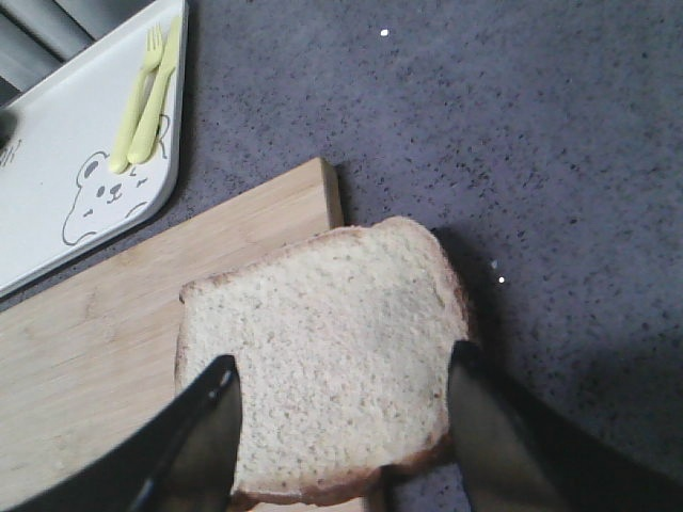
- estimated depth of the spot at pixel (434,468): 19.9 cm.
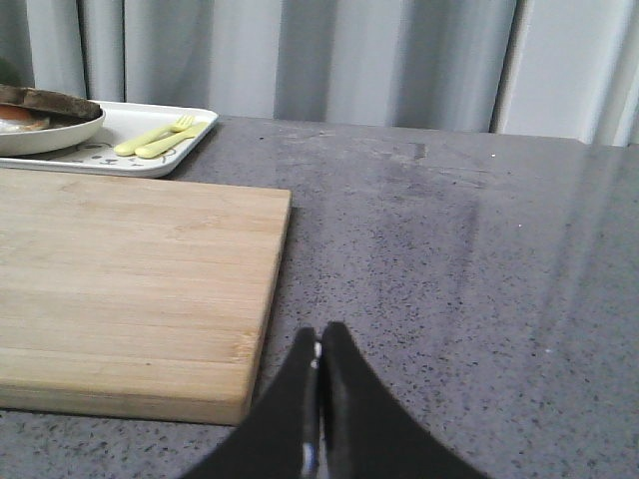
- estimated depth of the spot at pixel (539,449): 20.4 cm.
